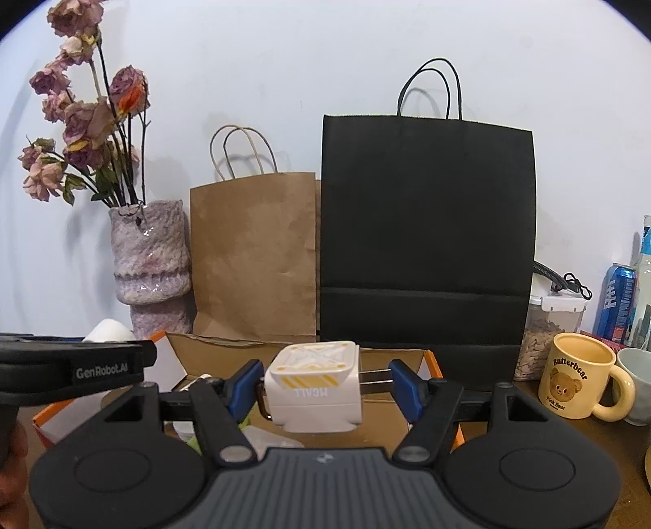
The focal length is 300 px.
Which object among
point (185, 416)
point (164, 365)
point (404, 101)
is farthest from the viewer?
point (404, 101)

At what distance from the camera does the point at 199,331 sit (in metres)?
0.445

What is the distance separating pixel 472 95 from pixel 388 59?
0.454ft

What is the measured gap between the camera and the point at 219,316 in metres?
0.433

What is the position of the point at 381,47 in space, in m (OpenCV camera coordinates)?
(0.085, -0.378, 0.344)

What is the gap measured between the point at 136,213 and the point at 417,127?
375mm

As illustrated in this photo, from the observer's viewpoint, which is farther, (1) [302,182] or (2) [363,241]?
(1) [302,182]

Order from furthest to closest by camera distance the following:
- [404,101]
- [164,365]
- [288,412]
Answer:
1. [404,101]
2. [164,365]
3. [288,412]

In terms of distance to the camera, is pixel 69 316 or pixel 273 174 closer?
pixel 273 174

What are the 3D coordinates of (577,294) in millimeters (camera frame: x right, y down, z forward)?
(344, 1, 310)

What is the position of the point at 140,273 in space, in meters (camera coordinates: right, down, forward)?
(-0.264, -0.028, 0.370)

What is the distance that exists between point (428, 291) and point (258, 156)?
1.044ft

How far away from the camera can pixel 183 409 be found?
84 millimetres

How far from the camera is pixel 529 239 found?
0.285 meters

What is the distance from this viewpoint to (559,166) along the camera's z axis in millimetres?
348

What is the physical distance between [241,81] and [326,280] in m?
0.364

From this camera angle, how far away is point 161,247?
38.5 centimetres

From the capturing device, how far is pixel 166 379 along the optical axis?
32.8cm

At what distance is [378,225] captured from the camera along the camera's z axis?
0.319 metres

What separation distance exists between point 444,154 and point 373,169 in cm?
8.2

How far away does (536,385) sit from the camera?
328 millimetres

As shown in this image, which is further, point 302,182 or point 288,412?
point 302,182

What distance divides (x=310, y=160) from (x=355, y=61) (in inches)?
7.13
